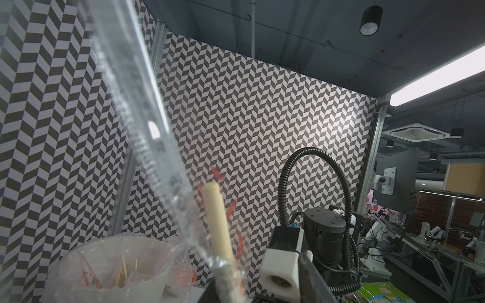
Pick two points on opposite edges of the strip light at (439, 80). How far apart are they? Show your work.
Actual span ≈ 5.4 cm
Opposite edges: (435, 70), (443, 87)
Span in the image = √((443 − 435)² + (87 − 70)²) = 19 px
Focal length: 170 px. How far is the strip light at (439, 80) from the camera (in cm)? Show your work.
Depth = focal length × actual span ÷ span in the image = 170 × 5.4 ÷ 19 = 48.3 cm
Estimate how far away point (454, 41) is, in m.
1.94
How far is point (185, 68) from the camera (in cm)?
70.4
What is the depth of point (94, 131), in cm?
51.3
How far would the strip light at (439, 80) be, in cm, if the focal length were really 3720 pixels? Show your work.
Depth = focal length × actual span ÷ span in the image = 3720 × 5.4 ÷ 19 = 1057.3 cm
